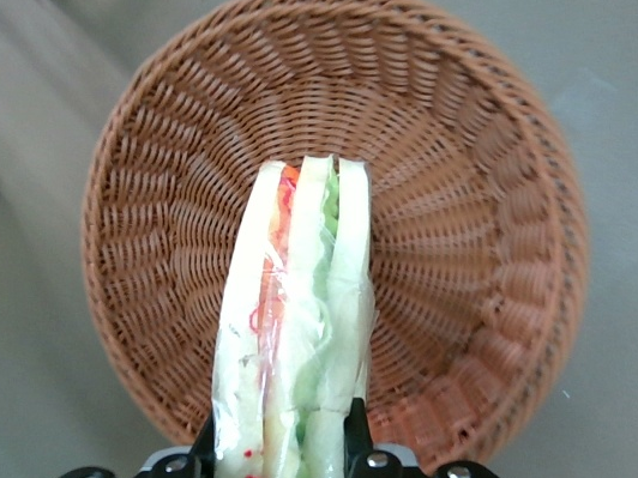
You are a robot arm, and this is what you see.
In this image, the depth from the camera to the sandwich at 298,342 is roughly 0.145 meters.
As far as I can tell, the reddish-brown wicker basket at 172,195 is 0.328 meters from the camera.
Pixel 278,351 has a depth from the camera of 0.144 meters.
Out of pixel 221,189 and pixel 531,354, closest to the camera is pixel 531,354.
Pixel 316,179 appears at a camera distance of 0.192 meters.
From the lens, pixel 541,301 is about 0.239 meters away.
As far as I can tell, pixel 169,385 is 0.305 meters from the camera.
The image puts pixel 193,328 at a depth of 0.332 meters.
